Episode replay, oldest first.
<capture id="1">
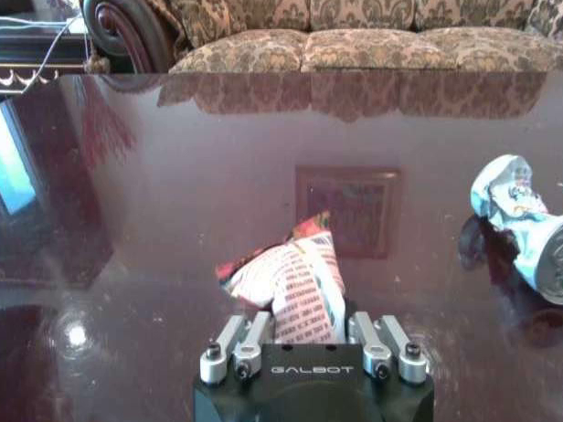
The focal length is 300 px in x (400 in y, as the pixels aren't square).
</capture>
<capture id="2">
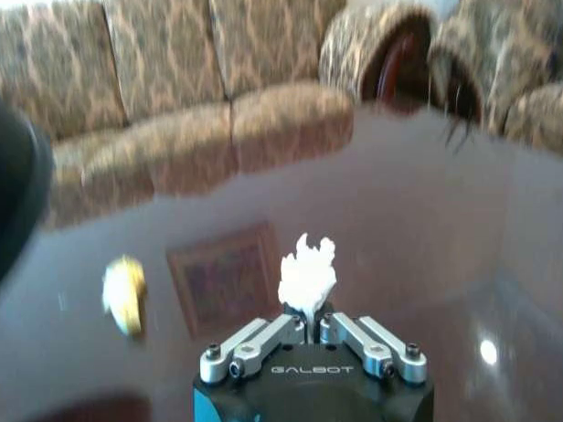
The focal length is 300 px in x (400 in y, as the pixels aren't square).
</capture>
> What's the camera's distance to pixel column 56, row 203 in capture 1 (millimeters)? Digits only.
365
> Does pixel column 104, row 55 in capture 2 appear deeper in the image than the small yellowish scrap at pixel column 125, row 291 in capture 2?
yes
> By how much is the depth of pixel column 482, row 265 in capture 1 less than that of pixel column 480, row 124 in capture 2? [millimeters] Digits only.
725
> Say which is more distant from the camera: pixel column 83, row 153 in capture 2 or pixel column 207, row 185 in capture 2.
pixel column 83, row 153 in capture 2
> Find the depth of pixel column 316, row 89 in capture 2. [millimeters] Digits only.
1378
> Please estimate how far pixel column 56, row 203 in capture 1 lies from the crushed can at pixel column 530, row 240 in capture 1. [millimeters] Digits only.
500
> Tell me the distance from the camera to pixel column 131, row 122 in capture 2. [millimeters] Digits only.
1617
